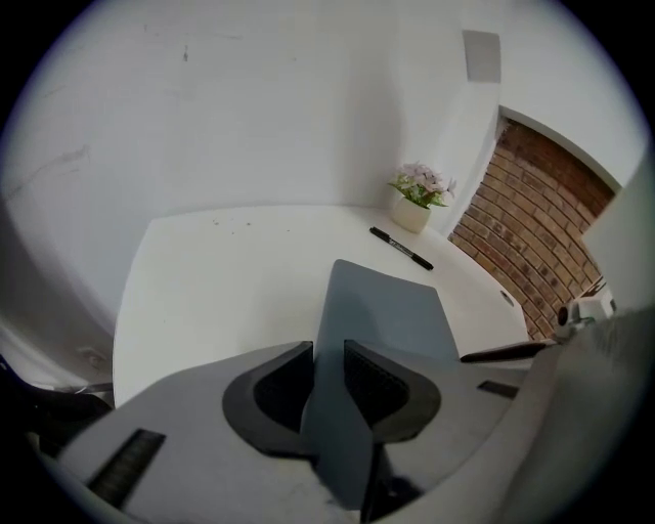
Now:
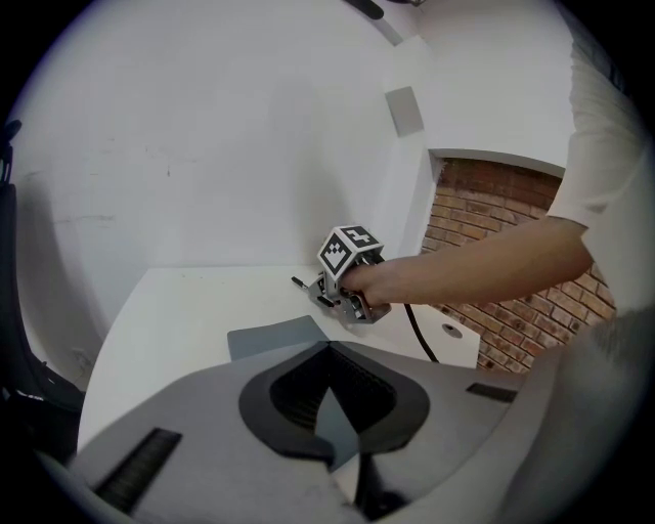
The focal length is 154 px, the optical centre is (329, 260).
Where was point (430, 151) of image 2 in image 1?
[500, 108]
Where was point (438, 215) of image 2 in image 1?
[493, 175]
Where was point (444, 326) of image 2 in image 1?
[501, 292]
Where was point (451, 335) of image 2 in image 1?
[507, 301]
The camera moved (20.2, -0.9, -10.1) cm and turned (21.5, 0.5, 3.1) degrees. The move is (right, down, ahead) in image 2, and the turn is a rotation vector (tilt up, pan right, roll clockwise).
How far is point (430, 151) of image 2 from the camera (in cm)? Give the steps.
Match in image 1: (500, 108)
Lens distortion: too large to triangulate
Depth by eye ≈ 62.1 cm
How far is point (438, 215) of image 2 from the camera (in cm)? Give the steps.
Match in image 1: (493, 175)
Lens distortion: too large to triangulate
Depth by eye ≈ 72.9 cm
